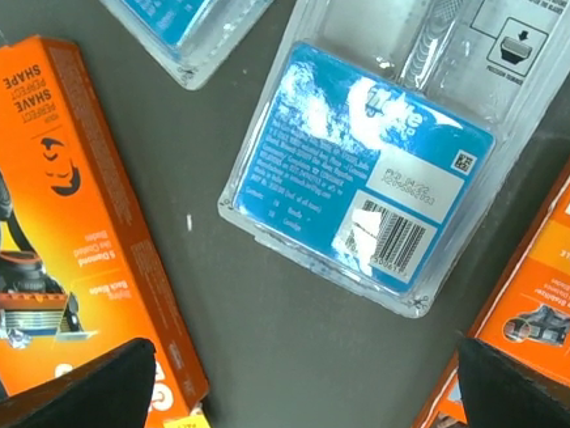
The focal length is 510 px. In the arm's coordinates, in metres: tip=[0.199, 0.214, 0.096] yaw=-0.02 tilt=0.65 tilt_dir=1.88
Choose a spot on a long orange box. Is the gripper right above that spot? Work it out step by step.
Long orange box: at (13, 176)
Where the gripper would land: (349, 279)
Gap right in the picture ≈ -0.149 m
Gap up in the picture ≈ 0.043 m
Picture right, in the arm's axes = (cos(yaw), sin(yaw)) = (cos(-0.02), sin(-0.02)) = (1.000, -0.020)
Picture up, in the arm's axes = (-sin(yaw), cos(yaw)) = (0.020, 1.000)
Move = gap right * picture right + gap up * picture up = -0.149 * (1.000, -0.020) + 0.043 * (0.020, 1.000) = (-0.148, 0.046) m
Target = tip + move = (0.199, 0.214) + (-0.148, 0.046) = (0.051, 0.260) m
Distance to move = sqrt((-0.148)^2 + 0.046^2) = 0.155 m
Lined up (within 0.02 m)? 0.155 >= 0.02, so no
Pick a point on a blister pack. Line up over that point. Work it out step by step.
Blister pack: at (417, 72)
Where the gripper would land: (349, 279)
Gap right in the picture ≈ 0.024 m
Gap up in the picture ≈ 0.085 m
Picture right, in the arm's axes = (cos(yaw), sin(yaw)) = (cos(-0.02), sin(-0.02)) = (1.000, -0.020)
Picture up, in the arm's axes = (-sin(yaw), cos(yaw)) = (0.020, 1.000)
Move = gap right * picture right + gap up * picture up = 0.024 * (1.000, -0.020) + 0.085 * (0.020, 1.000) = (0.026, 0.085) m
Target = tip + move = (0.199, 0.214) + (0.026, 0.085) = (0.225, 0.299) m
Distance to move = sqrt(0.026^2 + 0.085^2) = 0.089 m
Lined up before moving (within 0.02 m)? 0.089 >= 0.02, so no
